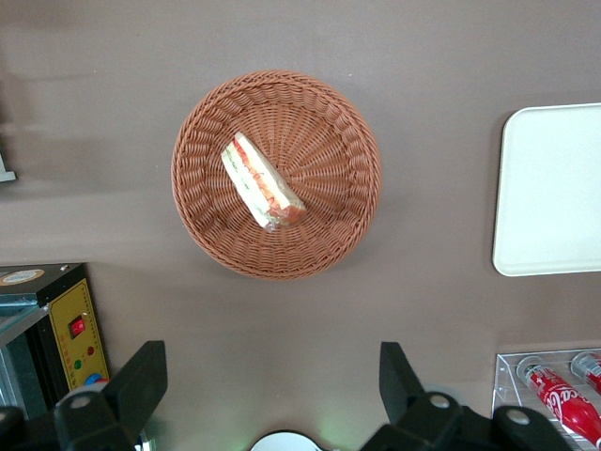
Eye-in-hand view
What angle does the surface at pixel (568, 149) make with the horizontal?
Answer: roughly 0 degrees
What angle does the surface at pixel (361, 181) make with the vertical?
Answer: roughly 28 degrees
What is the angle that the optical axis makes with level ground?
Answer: roughly 75 degrees
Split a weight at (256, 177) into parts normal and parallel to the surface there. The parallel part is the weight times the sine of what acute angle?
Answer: roughly 44 degrees
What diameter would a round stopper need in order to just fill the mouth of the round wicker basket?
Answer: roughly 274 mm
